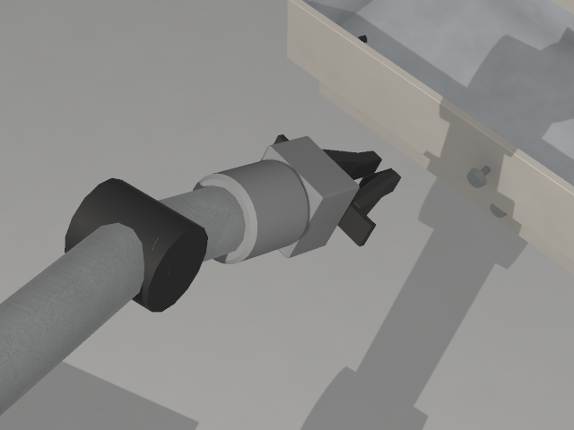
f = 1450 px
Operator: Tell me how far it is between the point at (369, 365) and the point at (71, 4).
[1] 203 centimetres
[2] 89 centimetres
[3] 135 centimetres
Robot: 2
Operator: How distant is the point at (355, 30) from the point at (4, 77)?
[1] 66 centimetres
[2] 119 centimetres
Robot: 1
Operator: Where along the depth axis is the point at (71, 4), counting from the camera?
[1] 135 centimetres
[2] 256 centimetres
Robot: 2
